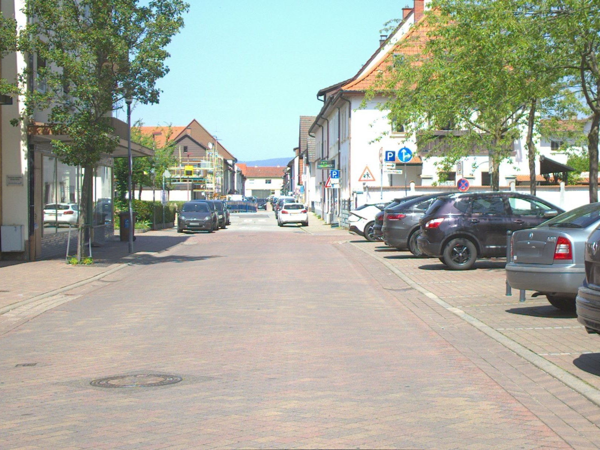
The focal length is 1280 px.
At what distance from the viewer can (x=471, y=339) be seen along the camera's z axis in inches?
567

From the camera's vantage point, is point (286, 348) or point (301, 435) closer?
point (301, 435)

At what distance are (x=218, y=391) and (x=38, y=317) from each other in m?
7.56

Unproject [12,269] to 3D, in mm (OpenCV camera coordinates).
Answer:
(-6179, 951, 27704)

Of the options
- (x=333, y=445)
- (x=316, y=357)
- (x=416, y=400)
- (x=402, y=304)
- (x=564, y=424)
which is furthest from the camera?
(x=402, y=304)

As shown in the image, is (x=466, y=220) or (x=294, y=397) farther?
(x=466, y=220)

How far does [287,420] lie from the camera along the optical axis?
8.82 metres

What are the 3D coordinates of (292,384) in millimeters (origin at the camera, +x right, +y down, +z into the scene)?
(-66, 1331, 10819)

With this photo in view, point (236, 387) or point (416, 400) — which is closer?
point (416, 400)

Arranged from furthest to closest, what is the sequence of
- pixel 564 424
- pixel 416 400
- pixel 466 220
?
1. pixel 466 220
2. pixel 416 400
3. pixel 564 424

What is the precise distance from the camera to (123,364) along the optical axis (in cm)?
1220

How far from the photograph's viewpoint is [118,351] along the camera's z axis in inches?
522

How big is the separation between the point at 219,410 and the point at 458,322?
7514 millimetres

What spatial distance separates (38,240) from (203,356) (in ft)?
61.9

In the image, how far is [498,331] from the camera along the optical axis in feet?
48.5

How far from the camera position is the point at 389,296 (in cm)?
2122

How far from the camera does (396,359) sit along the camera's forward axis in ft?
41.0

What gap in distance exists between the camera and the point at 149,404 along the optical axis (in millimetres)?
9854

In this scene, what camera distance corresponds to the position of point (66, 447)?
8159mm

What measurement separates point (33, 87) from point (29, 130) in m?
1.00

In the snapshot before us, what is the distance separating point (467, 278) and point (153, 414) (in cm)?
1652

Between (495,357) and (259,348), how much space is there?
2.39 meters

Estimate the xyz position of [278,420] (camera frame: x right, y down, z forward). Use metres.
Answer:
(-0.15, 1.34, 8.86)
